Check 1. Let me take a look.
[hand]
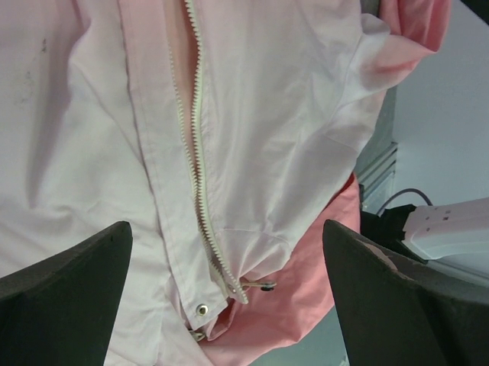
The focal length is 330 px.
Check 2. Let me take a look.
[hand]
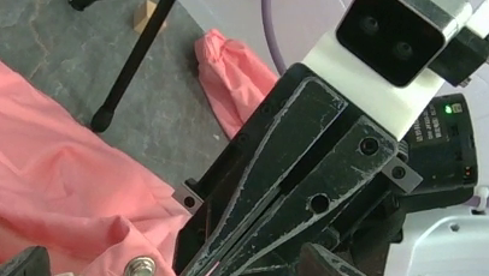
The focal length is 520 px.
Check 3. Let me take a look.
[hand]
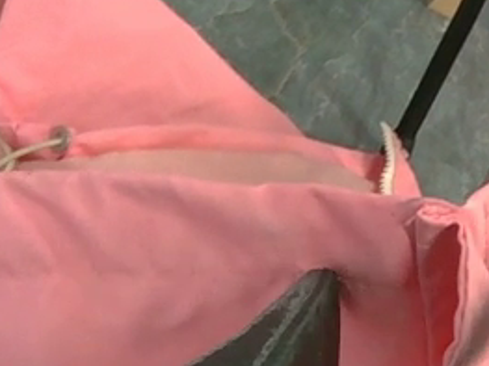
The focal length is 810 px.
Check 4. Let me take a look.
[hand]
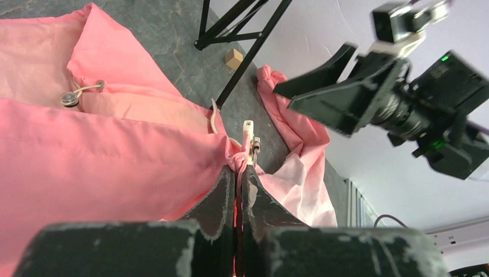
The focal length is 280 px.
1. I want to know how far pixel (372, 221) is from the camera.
0.847 m
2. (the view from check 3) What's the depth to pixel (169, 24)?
0.425 m
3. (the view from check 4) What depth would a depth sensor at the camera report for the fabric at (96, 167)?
0.182 m
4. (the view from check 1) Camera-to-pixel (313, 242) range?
0.388 m
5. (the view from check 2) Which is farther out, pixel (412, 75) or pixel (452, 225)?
Pixel (452, 225)
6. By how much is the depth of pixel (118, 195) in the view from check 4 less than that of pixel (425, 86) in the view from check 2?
0.061 m
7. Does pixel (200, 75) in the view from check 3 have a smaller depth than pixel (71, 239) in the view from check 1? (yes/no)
No
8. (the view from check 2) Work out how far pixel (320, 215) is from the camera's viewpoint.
0.220 m
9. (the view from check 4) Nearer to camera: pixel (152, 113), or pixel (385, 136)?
Pixel (152, 113)
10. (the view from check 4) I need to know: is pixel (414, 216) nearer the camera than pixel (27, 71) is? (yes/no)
No
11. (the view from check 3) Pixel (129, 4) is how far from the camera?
0.418 m
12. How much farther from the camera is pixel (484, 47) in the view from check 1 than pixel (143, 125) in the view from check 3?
0.215 m
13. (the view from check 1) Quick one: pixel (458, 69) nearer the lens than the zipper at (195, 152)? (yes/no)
No
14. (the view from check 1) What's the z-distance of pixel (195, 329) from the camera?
0.311 m
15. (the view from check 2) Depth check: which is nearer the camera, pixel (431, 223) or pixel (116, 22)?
Pixel (431, 223)
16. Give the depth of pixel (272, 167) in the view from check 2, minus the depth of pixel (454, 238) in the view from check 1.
-0.200 m
